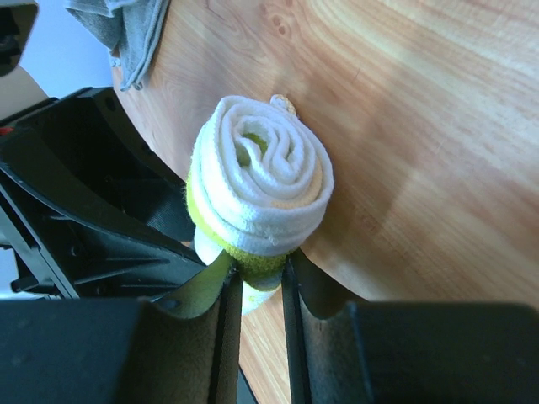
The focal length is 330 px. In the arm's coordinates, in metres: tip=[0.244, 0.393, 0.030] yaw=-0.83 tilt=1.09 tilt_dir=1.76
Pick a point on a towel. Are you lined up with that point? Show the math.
Towel: pixel (261, 177)
Going straight down, the gripper lands at: (296, 235)
Error right in the image ≈ 0.027 m, ignoring height (the point only appears left of the landing spot because of the viewpoint)
Error up in the image ≈ 0.043 m
Image right, in the arm's axes = (cos(yaw), sin(yaw)) = (cos(-0.83), sin(-0.83)) = (0.675, -0.738)
Image up, in the arm's axes = (-sin(yaw), cos(yaw)) = (0.738, 0.675)
Move = error right × image right + error up × image up = 0.027 × (0.675, -0.738) + 0.043 × (0.738, 0.675) = (0.050, 0.009) m
Target = tip + move = (0.244, 0.393) + (0.050, 0.009) = (0.294, 0.402) m
Length of the move = √(0.050² + 0.009²) = 0.051 m
Lined up (within 0.02 m)? 0.051 ≥ 0.02, so no
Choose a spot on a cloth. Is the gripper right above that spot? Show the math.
Cloth: pixel (128, 25)
Going straight down, the gripper lands at: (296, 235)
Error right in the image ≈ -0.237 m
Error up in the image ≈ 0.113 m
Image right, in the arm's axes = (cos(yaw), sin(yaw)) = (cos(-0.83), sin(-0.83)) = (0.675, -0.738)
Image up, in the arm's axes = (-sin(yaw), cos(yaw)) = (0.738, 0.675)
Move = error right × image right + error up × image up = -0.237 × (0.675, -0.738) + 0.113 × (0.738, 0.675) = (-0.077, 0.251) m
Target = tip + move = (0.244, 0.393) + (-0.077, 0.251) = (0.167, 0.644) m
Length of the move = √((-0.077)² + 0.251²) = 0.263 m
Lined up (within 0.02 m)? 0.263 ≥ 0.02, so no
